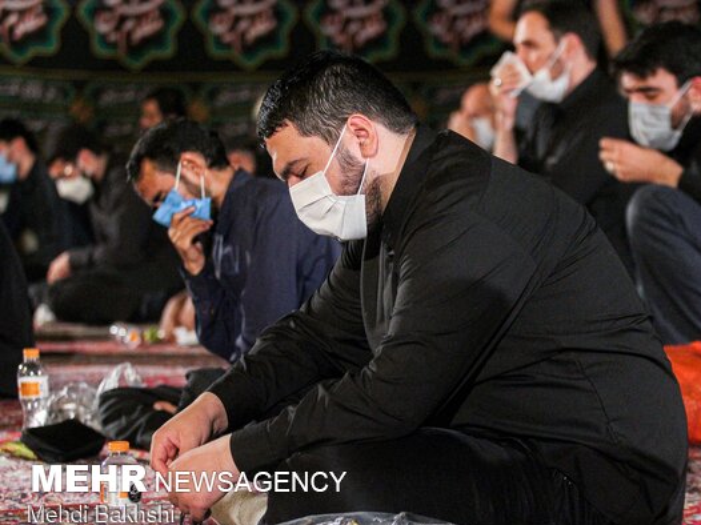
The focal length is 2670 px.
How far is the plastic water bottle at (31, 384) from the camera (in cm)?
670.0
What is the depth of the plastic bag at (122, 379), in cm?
708.3
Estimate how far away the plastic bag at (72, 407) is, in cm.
694.1
